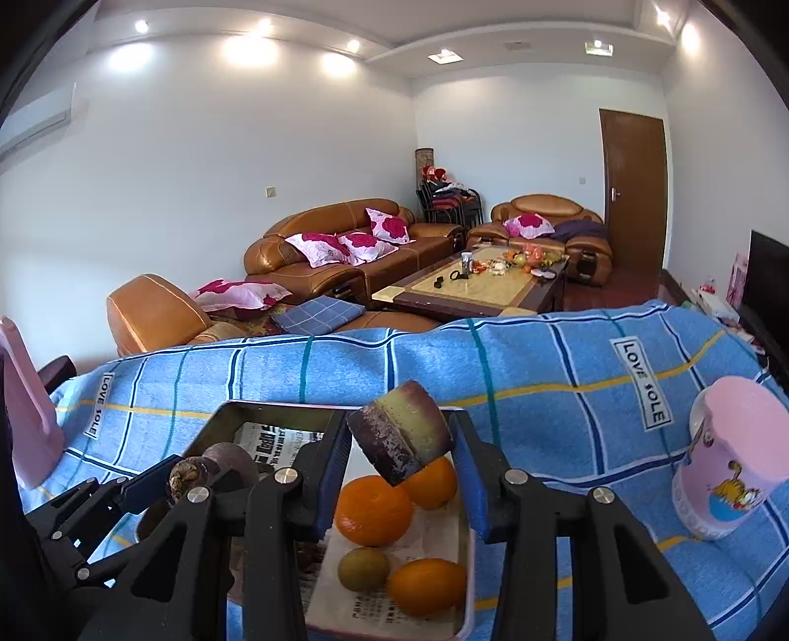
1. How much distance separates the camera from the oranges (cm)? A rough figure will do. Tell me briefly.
Close to 15 centimetres.
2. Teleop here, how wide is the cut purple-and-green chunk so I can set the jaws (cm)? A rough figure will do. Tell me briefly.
That'd be about 3 centimetres.
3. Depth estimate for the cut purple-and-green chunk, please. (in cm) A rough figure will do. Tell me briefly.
The cut purple-and-green chunk sits about 11 centimetres away.
